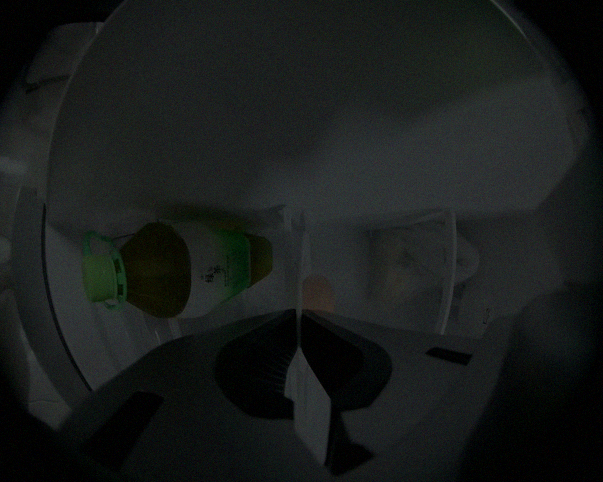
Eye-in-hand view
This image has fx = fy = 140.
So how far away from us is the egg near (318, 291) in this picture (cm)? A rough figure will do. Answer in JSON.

{"answer_cm": 14}

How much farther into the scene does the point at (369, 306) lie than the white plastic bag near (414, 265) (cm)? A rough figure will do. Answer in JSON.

{"answer_cm": 13}

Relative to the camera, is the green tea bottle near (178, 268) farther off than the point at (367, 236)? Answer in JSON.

{"answer": false}

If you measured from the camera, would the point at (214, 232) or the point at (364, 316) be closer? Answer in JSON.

{"answer": "point at (214, 232)"}

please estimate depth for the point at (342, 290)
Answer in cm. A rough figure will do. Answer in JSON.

{"answer_cm": 41}

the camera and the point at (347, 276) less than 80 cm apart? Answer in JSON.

{"answer": true}

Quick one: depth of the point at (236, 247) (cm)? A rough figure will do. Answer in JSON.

{"answer_cm": 15}

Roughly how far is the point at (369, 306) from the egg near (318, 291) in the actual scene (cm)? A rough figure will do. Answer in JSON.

{"answer_cm": 36}

